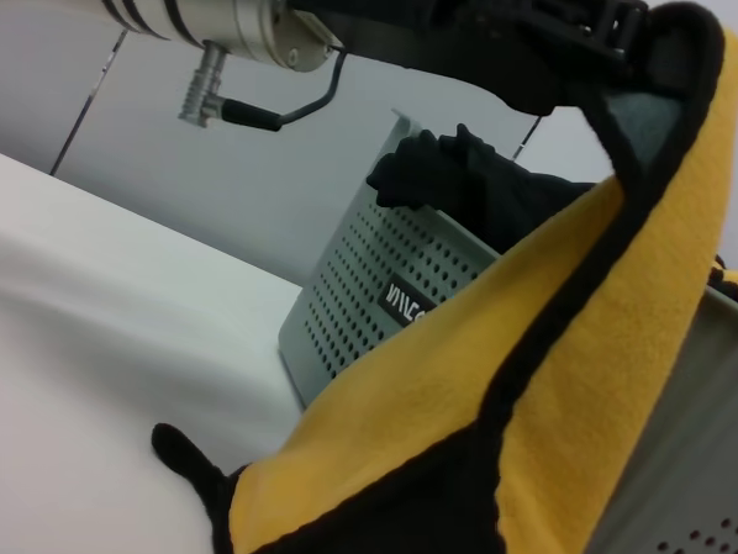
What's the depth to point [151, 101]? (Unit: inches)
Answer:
27 in
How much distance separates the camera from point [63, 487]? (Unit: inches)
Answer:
12 in
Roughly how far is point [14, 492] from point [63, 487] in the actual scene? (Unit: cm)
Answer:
2 cm
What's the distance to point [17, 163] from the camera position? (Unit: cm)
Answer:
62 cm
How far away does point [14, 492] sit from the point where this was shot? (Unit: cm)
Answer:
28 cm
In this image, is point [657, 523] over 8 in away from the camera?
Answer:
yes
